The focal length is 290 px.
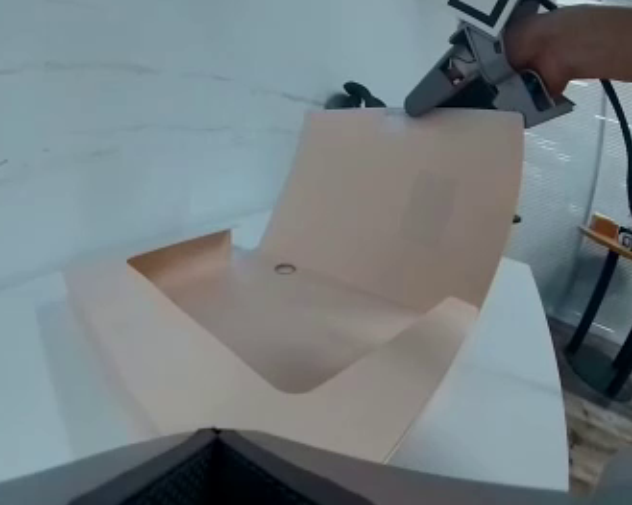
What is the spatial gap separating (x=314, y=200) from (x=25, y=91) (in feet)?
1.463

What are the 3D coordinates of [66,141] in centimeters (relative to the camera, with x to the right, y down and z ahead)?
(-35.3, -18.5, 31.8)

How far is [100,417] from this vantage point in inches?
5.76

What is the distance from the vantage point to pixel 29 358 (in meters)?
0.168

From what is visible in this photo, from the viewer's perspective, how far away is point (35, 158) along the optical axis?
11.02 inches

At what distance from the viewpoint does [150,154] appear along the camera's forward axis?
0.459 meters

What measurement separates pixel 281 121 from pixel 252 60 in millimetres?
187

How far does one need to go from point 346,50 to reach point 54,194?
1150mm

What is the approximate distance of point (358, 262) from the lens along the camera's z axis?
1.250 ft

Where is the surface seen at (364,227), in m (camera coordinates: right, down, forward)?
(0.061, -0.032, 0.387)

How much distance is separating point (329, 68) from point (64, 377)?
3.721 feet

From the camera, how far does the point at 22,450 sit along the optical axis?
97mm

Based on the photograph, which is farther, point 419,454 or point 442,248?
point 442,248

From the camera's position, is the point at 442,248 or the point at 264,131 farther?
the point at 264,131

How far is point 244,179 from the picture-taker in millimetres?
705

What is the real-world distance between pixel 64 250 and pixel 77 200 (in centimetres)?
8.4

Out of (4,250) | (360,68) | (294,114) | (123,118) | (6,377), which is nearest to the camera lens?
(6,377)

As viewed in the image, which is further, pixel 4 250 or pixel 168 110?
pixel 168 110

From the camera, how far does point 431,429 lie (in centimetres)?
21.2

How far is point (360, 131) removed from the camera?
39.7cm

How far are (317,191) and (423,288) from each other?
19.5cm

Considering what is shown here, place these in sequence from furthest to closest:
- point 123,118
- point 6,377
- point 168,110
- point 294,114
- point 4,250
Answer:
point 294,114 > point 168,110 > point 123,118 > point 4,250 > point 6,377

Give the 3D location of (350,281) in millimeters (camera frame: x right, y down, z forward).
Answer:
(44, 35, 374)
